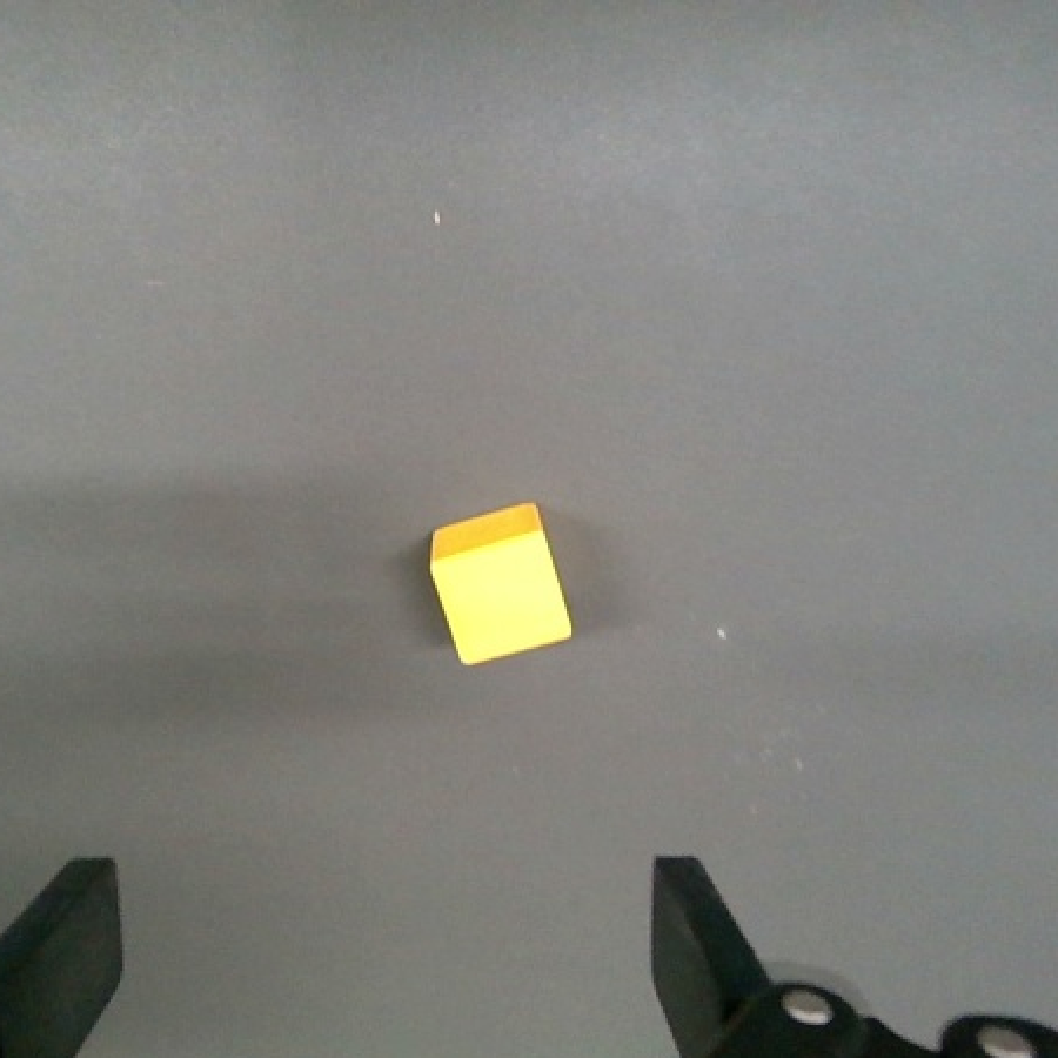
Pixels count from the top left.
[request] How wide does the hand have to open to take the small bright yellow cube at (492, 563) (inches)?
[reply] Roughly 1.9 inches
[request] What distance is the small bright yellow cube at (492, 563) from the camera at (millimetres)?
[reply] Roughly 382 millimetres
